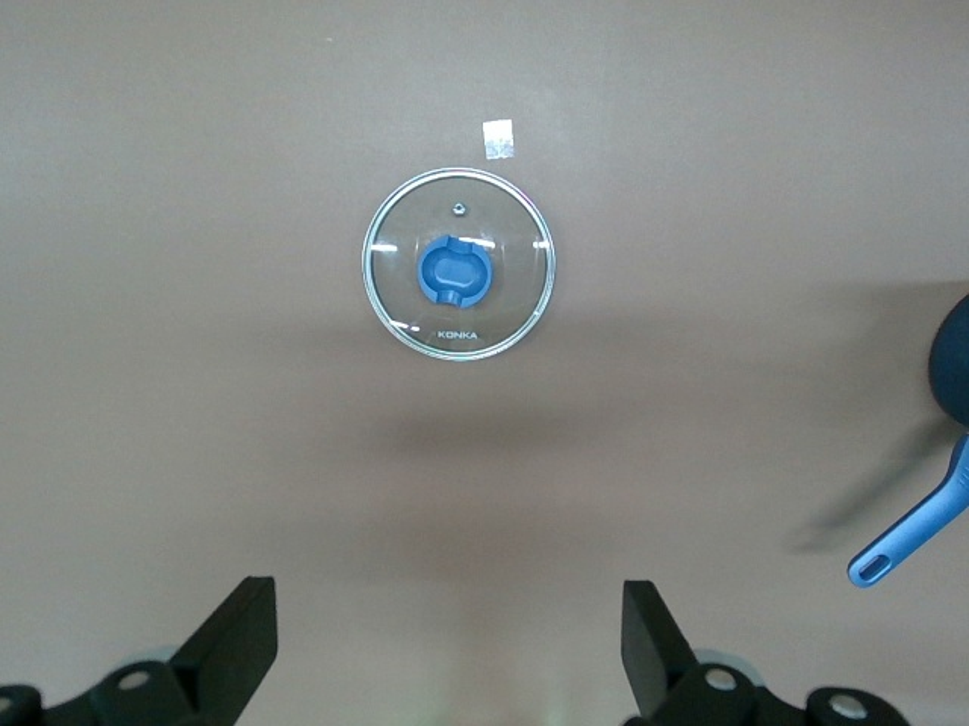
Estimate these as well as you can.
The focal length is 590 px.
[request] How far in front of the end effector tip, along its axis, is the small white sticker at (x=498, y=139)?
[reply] About 35.6 cm.
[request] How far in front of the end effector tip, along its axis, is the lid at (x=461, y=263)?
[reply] About 33.1 cm.
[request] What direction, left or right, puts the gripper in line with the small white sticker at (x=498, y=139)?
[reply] Right.
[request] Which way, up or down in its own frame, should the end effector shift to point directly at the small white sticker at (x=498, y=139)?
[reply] Up.
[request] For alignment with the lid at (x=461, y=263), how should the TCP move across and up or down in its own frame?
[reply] Left 1.3 cm / up 12.1 cm.
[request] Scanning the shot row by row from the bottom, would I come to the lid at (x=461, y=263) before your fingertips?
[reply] No.
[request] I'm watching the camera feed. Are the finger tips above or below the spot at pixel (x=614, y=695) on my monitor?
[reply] Above.
